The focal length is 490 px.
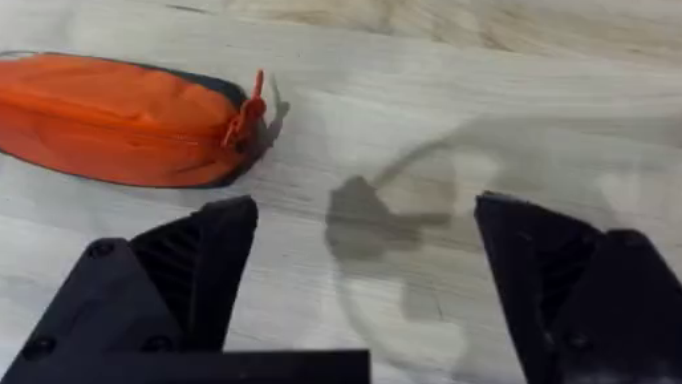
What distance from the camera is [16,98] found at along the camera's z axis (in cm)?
27.9

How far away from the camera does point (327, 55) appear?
1.109ft

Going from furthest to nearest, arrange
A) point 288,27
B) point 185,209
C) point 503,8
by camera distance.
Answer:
point 185,209, point 288,27, point 503,8

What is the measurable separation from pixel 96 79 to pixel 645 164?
0.342 meters

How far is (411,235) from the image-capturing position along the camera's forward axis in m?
0.333

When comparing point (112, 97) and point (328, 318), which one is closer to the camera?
point (112, 97)

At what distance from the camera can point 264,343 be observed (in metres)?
0.361

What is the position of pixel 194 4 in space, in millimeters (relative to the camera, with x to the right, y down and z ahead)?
(-108, -138, 357)

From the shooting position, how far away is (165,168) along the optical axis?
298 mm

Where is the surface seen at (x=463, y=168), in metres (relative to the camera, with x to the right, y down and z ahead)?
(0.083, -0.016, 0.323)

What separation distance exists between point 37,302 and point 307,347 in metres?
0.222

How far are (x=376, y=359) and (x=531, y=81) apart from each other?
8.52 inches

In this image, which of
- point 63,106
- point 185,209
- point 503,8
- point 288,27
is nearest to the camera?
point 63,106

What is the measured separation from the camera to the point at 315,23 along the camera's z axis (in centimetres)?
33.8

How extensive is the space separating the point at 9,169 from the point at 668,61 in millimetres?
484

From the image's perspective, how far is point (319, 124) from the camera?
0.342m

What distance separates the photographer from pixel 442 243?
1.080 feet

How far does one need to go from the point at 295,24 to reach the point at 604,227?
0.249 meters

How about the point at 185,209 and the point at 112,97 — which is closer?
the point at 112,97

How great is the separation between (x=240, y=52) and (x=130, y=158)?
11.4cm

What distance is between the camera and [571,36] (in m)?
0.304

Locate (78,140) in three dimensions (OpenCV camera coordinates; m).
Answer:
(-0.149, -0.030, 0.282)
